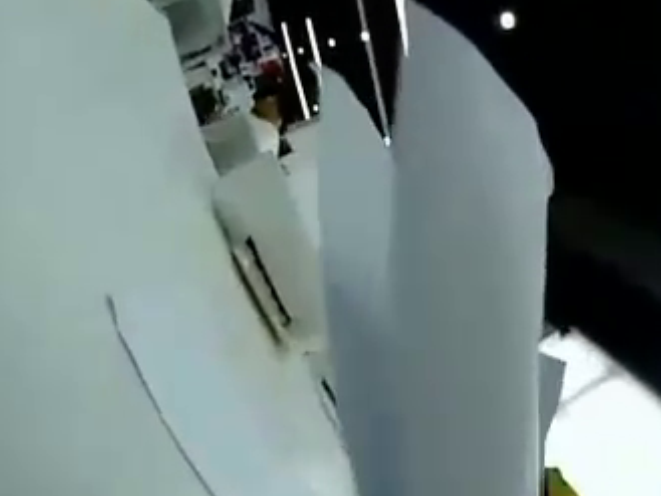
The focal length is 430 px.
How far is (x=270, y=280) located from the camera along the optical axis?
899 mm

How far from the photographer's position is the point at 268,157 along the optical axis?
0.840 m

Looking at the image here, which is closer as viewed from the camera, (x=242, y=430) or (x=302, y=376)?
(x=242, y=430)

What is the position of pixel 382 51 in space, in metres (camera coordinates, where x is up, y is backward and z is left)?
(2.523, -5.020, -0.489)

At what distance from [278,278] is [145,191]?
21.48 inches

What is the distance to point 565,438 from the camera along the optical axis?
94.58 inches

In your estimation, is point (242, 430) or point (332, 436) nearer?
point (242, 430)

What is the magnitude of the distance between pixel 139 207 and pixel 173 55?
2.246 feet

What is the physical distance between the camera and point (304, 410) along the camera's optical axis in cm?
72.4

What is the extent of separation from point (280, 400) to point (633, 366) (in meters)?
3.368

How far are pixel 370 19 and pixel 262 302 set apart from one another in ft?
16.999

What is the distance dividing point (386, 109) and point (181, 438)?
5.688 m

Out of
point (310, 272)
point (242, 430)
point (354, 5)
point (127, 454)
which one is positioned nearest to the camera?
point (127, 454)

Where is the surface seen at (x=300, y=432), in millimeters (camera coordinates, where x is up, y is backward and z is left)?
(-256, -567, 54)

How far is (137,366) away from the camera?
20.7 cm

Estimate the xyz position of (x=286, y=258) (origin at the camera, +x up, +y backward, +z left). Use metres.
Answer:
(-0.018, -0.862, 0.090)

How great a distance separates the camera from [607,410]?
2444mm

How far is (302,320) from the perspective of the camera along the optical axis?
3.106 ft

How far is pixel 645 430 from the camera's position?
2160mm

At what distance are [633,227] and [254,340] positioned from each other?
277.9 cm

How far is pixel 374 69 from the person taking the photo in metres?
5.344

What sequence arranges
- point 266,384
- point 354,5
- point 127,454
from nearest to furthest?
1. point 127,454
2. point 266,384
3. point 354,5
